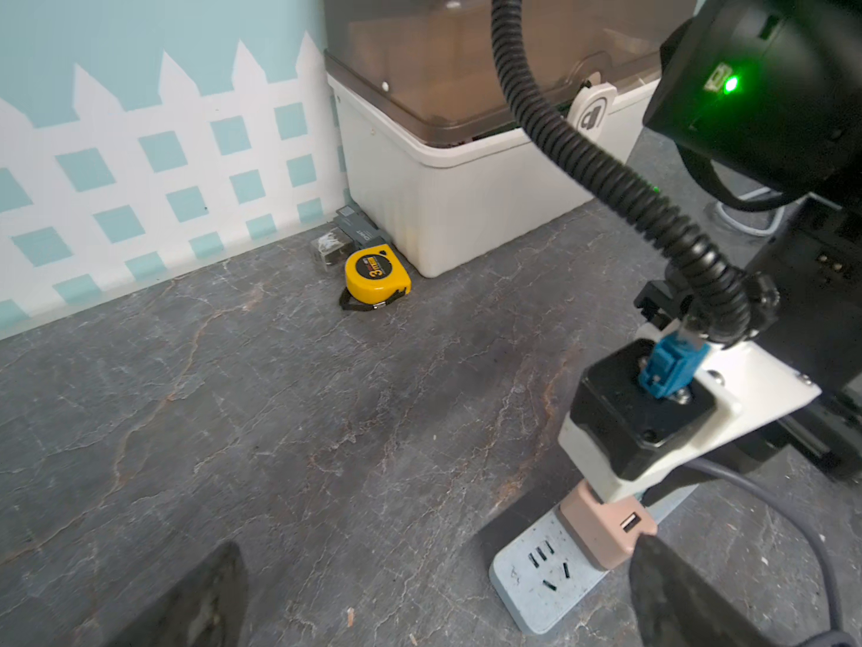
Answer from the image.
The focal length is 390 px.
<question>Measuring the tape measure's sideways offset from the gripper along the camera's right-to-left axis, is it negative or positive?</question>
<answer>Positive.</answer>
<question>If the tape measure were perfectly sharp in this shot, would any blur on the power strip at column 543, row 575 come from it being in front of the focus or behind the focus?</question>
<answer>In front of the focus.</answer>
<question>Judging sizes from this photo as if everything were the same distance away, would you overestimate or underestimate the size of the power strip relative to the tape measure?</question>
<answer>Overestimate.</answer>
<question>In the camera image, if the gripper moves a little to the left, is it moving away from or toward the tape measure?</question>
<answer>Toward.</answer>
